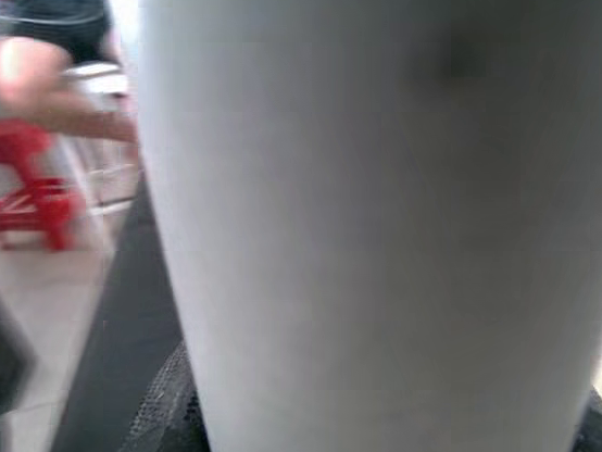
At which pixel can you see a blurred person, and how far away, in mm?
(39, 48), 920 mm

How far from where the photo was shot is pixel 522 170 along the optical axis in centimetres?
4.6

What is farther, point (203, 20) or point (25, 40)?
point (25, 40)

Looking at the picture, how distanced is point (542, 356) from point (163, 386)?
0.054m

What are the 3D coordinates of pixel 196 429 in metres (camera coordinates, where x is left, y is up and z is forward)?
(0.015, -0.029, 0.063)

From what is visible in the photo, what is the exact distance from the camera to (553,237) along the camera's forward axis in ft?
0.160

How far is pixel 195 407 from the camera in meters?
0.065

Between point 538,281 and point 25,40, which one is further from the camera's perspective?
point 25,40

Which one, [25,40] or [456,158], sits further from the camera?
[25,40]

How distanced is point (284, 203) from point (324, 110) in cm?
1.1

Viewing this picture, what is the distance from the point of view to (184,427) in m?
0.062

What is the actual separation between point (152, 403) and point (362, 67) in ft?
0.179

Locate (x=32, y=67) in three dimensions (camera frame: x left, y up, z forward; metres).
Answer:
(0.550, 0.324, 0.917)

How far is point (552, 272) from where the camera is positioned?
51mm

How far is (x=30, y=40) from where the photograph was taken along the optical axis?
91.9 cm

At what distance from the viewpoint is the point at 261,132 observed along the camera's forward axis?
0.047m

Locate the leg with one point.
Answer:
(387, 222)

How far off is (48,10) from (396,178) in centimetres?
110.6

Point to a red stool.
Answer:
(19,179)

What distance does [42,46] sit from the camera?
92.1cm
